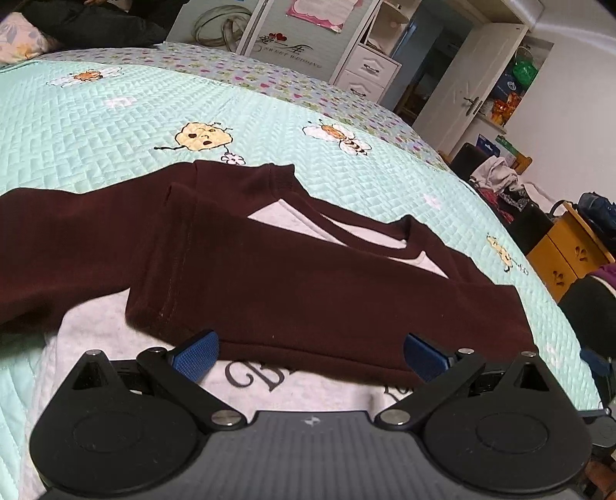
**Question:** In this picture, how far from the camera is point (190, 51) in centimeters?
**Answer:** 81.0

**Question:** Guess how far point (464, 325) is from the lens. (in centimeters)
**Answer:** 24.1

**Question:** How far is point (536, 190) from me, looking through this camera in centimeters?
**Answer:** 132.1

